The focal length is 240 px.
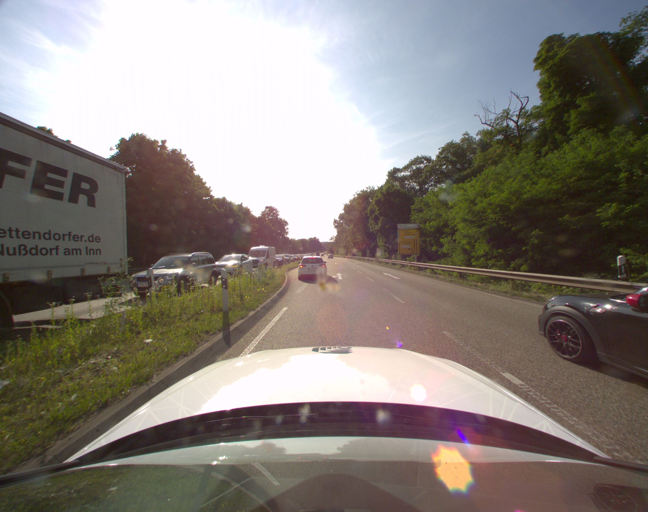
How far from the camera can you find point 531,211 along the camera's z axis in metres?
12.5

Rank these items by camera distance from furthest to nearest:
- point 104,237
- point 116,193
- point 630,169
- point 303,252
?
point 303,252 → point 630,169 → point 116,193 → point 104,237

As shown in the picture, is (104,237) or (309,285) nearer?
(104,237)

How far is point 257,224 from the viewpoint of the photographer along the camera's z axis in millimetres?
69876

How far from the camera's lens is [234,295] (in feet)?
24.1

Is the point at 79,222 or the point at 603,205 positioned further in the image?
the point at 603,205

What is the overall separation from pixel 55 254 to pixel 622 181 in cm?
2125

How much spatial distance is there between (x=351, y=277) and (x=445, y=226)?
613 inches

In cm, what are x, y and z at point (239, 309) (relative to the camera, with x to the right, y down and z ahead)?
(-222, 134, 602)

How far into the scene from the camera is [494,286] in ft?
33.7

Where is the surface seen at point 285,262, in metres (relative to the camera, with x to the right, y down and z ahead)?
(-6.19, 1.12, 34.48)

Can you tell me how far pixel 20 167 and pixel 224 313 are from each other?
4.52m

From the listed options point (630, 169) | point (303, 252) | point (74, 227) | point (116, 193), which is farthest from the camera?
point (303, 252)

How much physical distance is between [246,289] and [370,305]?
449 cm

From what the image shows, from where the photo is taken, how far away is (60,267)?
5.09 metres

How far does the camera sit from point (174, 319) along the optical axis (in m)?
4.97

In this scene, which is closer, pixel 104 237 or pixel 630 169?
pixel 104 237

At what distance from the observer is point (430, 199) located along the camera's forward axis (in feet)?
103

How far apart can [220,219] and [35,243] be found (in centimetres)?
4030

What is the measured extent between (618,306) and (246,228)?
199 ft

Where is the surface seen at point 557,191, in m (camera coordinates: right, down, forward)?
(11.94, -3.24, 12.66)

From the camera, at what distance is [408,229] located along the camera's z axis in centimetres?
2850

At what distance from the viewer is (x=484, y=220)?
14.4m
